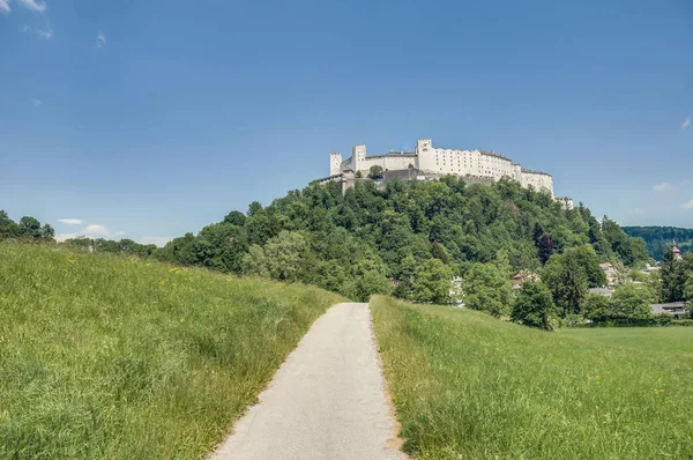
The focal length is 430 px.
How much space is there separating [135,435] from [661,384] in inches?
520

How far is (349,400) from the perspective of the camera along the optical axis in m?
7.82

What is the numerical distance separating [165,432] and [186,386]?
1209 mm

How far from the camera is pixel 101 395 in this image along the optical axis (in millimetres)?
5504

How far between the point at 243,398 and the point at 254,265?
59356mm

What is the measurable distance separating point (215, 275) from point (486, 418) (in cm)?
1490

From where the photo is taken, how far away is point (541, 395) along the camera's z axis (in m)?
7.77

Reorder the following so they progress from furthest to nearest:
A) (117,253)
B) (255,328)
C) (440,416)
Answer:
(117,253), (255,328), (440,416)

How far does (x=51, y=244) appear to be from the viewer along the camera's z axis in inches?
574

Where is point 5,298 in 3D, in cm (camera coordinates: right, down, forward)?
(-629, 127, 798)

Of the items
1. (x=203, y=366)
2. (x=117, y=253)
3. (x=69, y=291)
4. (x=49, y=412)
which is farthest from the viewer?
(x=117, y=253)

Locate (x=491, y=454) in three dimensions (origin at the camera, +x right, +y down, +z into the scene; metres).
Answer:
(1.60, 2.48, 4.79)

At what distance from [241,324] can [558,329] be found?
7710 cm

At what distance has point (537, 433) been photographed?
5324 mm

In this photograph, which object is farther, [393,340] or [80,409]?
[393,340]

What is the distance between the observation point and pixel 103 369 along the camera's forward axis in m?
6.13

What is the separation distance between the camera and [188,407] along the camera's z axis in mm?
5988

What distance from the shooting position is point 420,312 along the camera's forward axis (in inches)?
1009

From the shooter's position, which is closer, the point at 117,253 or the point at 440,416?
the point at 440,416

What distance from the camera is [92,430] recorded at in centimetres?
473

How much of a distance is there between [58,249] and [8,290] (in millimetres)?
5843

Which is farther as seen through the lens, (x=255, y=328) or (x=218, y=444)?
(x=255, y=328)

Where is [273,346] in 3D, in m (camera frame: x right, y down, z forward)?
(-1.81, 2.87, 10.70)
